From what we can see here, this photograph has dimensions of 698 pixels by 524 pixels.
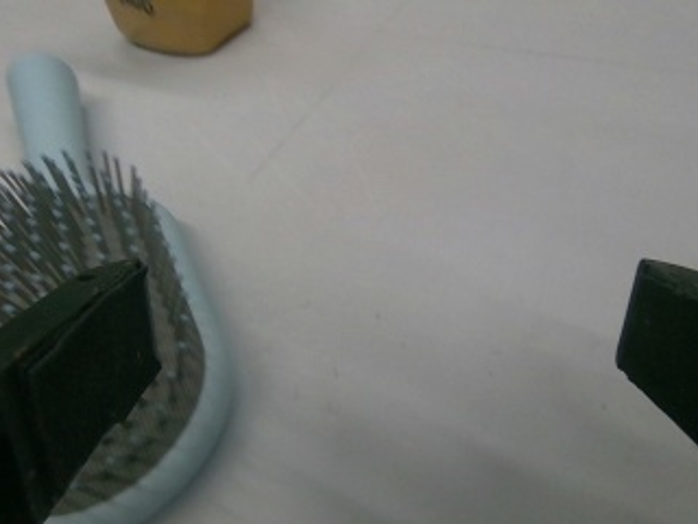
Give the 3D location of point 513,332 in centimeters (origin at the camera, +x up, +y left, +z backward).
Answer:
(-2.1, -4.9, -14.1)

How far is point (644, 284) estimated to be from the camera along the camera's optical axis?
3.25 inches

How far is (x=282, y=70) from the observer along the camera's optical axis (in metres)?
0.252

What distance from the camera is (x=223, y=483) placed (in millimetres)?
122

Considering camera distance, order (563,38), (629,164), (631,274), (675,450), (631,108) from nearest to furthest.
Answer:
(675,450), (631,274), (629,164), (631,108), (563,38)

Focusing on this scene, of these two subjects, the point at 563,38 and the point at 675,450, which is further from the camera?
the point at 563,38

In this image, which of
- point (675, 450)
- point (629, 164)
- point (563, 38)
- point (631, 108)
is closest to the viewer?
point (675, 450)

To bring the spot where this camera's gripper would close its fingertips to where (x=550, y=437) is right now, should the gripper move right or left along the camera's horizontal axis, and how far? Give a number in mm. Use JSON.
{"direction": "right", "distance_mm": 44}

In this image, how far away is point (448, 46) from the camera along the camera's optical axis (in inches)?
9.86

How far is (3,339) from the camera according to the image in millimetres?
61

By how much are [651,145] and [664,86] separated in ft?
0.148

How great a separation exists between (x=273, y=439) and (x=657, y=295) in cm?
9.7

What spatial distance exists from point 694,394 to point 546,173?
123 mm

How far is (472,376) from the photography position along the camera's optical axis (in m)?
0.134

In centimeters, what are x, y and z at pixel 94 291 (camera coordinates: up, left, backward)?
(-0.5, 4.0, -7.5)

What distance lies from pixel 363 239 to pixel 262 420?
0.071 metres

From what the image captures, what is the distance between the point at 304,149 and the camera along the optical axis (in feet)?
0.677

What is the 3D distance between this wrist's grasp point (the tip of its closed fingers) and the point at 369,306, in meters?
0.040

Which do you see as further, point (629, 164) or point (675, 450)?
point (629, 164)

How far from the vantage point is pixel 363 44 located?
0.858 feet

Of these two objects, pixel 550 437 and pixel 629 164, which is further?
pixel 629 164

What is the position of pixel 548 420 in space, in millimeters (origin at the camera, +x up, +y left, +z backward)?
(-42, -52, -124)

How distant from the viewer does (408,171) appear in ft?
0.627

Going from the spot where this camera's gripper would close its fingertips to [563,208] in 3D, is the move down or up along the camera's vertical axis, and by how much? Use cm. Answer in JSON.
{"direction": "up", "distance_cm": 2.6}

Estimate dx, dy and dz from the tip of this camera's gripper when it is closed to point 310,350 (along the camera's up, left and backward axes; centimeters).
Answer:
(-2.0, 2.0, -3.2)

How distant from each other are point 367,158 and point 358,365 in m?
0.095

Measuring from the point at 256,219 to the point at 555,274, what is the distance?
108mm
